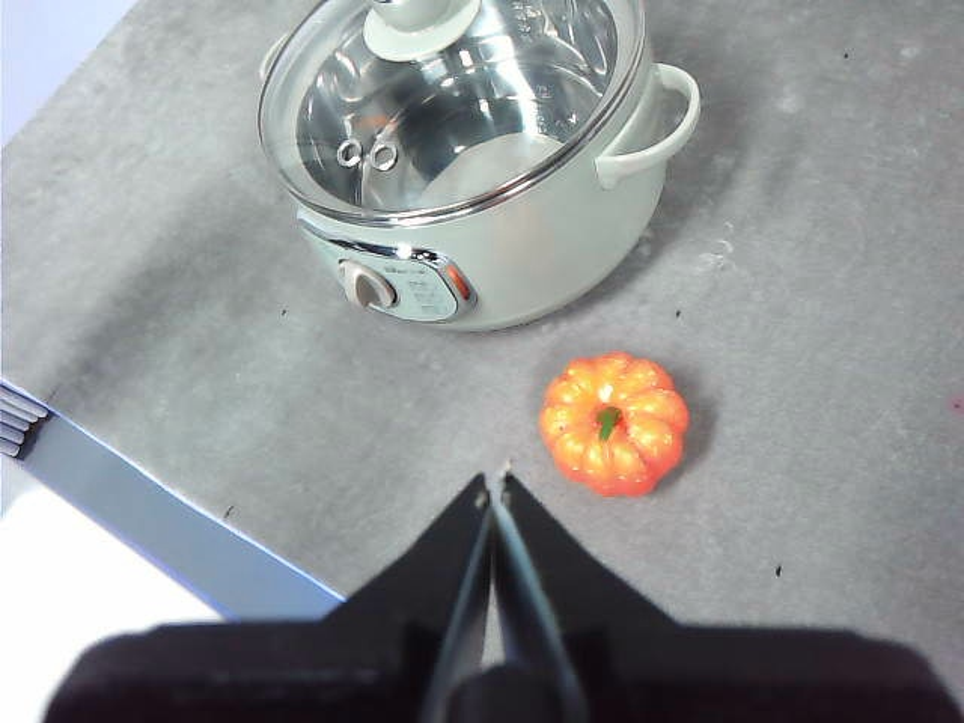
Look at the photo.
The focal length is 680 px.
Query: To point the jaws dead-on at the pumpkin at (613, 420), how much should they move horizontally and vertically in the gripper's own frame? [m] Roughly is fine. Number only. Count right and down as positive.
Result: (0.06, 0.09)
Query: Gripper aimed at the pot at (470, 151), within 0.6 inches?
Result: no
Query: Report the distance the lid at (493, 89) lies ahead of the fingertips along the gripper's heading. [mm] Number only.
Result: 424
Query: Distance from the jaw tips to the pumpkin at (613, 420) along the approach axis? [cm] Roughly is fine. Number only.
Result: 21
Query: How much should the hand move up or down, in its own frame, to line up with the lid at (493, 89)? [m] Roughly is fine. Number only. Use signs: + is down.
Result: -0.08
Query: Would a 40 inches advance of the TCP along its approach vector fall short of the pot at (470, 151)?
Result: no
